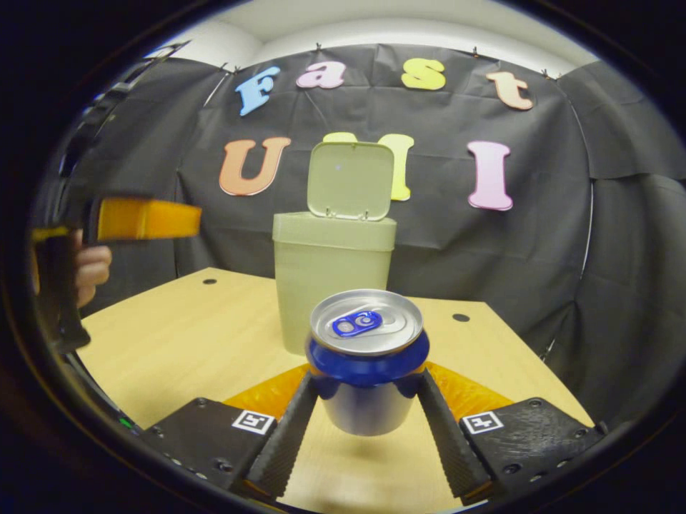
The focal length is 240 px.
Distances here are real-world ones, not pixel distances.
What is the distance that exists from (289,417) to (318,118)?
1.029 meters

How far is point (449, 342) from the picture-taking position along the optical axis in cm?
45.7

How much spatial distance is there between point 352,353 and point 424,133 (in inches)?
35.51

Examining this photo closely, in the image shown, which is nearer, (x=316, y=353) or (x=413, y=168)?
(x=316, y=353)

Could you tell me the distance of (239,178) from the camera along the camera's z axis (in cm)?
84.8

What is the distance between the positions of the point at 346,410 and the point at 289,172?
2.926 ft

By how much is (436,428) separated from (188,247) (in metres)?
1.198

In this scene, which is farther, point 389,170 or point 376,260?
point 389,170

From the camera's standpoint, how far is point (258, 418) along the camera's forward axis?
0.204 feet

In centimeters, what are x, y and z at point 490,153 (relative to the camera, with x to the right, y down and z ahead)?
(51.1, -43.3, 61.0)

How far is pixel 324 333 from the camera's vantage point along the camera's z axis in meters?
0.096

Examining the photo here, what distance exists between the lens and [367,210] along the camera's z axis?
0.504 m

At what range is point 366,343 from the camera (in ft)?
0.286

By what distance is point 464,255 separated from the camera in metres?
0.716

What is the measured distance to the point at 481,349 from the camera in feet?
1.348

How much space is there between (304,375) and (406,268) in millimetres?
716

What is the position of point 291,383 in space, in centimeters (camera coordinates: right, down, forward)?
(-3.1, 7.9, 10.7)

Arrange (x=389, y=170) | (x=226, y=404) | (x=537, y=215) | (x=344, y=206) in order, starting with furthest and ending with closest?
(x=537, y=215), (x=344, y=206), (x=389, y=170), (x=226, y=404)

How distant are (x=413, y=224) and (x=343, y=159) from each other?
39.8 centimetres

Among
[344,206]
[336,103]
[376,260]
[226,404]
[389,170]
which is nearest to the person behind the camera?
[226,404]

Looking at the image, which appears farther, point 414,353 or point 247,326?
point 247,326

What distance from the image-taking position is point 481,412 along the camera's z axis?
60 millimetres

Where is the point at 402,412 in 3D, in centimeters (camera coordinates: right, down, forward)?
(3.3, 10.9, 10.6)
